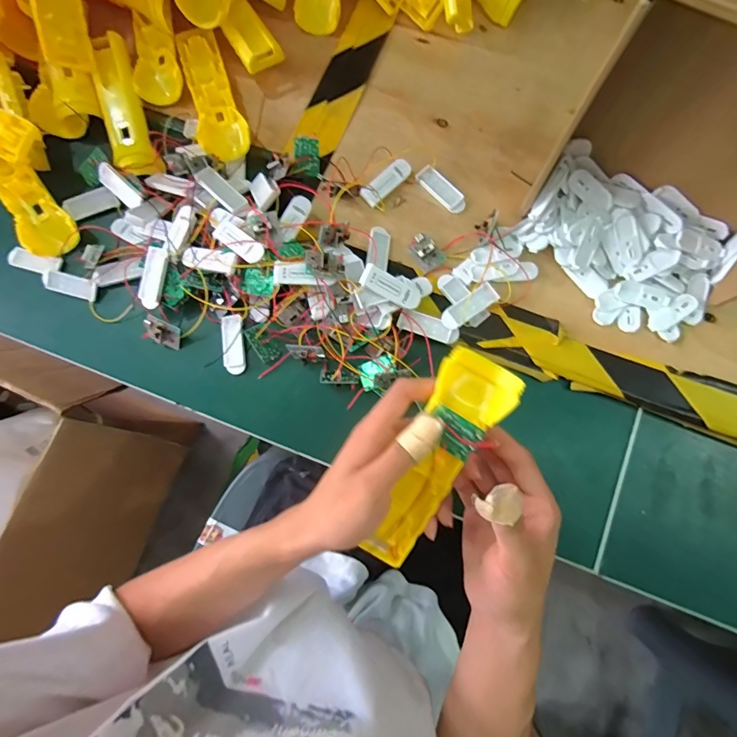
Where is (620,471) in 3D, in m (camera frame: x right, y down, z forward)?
(0.236, 0.097, 0.378)

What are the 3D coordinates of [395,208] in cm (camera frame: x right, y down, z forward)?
(2.7, -16.3, 41.1)

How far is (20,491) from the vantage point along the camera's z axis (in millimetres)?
596

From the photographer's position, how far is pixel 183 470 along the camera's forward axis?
1.075 m

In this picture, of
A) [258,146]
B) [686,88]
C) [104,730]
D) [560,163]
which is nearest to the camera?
[104,730]

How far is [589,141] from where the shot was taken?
1.179 feet

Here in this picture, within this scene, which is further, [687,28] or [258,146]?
[258,146]

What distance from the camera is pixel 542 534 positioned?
0.276 metres

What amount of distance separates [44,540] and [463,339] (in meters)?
0.737

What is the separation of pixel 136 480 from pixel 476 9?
0.877 meters

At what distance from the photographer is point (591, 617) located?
3.327 feet

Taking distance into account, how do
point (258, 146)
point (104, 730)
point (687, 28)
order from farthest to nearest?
point (258, 146)
point (687, 28)
point (104, 730)

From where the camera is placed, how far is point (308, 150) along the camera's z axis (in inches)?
15.96

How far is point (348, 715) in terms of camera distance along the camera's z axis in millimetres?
254

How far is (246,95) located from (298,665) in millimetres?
545

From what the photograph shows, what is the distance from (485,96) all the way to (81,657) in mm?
598

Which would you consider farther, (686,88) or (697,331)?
(697,331)

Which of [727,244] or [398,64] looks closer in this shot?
[727,244]

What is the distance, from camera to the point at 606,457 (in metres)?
0.383

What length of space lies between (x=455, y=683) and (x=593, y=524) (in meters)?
0.183

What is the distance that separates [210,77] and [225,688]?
552mm

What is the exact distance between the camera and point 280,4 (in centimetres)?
44.5

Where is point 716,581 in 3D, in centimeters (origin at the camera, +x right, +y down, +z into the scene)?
(31.3, 19.1, 36.1)
